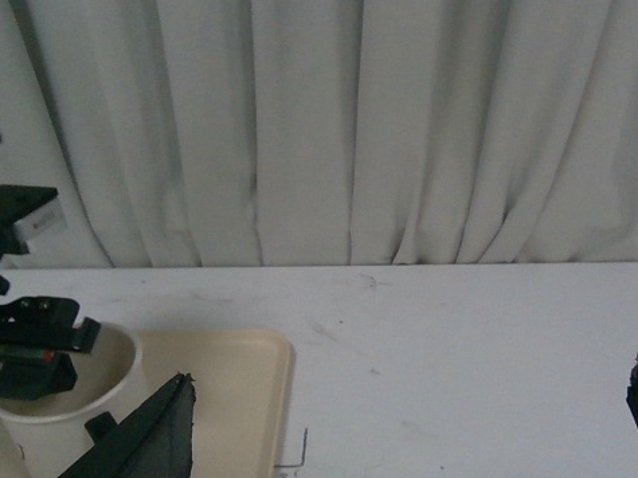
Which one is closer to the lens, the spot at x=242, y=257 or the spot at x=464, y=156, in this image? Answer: the spot at x=464, y=156
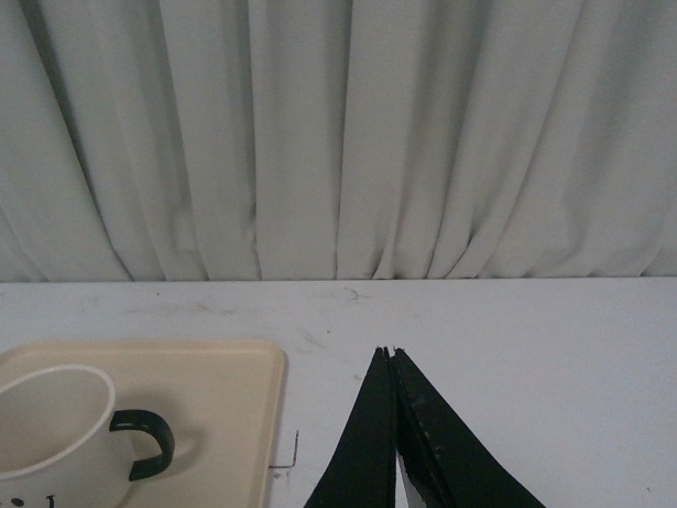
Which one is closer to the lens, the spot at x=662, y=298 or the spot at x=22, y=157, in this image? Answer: the spot at x=22, y=157
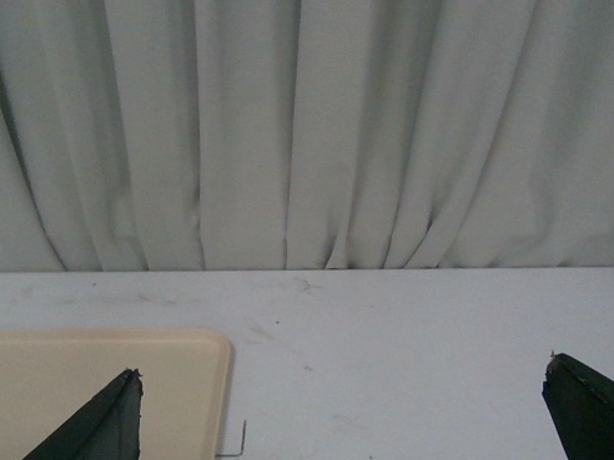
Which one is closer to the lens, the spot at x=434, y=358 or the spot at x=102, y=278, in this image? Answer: the spot at x=434, y=358
